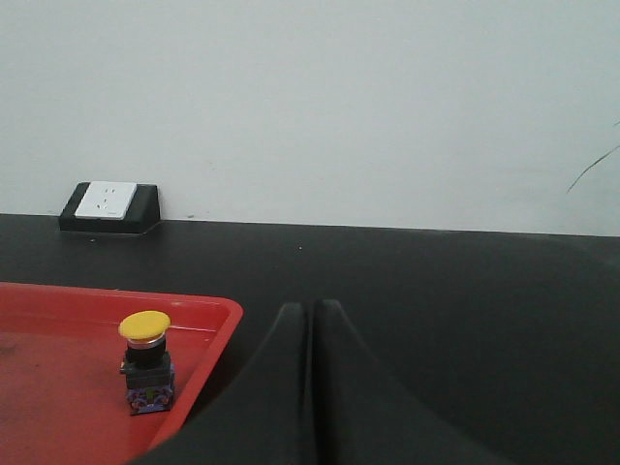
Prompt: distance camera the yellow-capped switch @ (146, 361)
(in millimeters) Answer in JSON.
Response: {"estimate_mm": 383}

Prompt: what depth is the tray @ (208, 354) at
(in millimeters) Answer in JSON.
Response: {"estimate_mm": 425}

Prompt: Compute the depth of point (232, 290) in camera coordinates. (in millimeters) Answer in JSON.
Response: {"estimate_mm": 625}

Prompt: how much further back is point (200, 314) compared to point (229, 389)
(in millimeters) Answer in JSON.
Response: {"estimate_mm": 443}

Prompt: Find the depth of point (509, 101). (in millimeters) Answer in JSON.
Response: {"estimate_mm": 808}

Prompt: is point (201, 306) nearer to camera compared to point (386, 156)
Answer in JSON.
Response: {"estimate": true}

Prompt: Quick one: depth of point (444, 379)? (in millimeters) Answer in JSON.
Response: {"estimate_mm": 448}

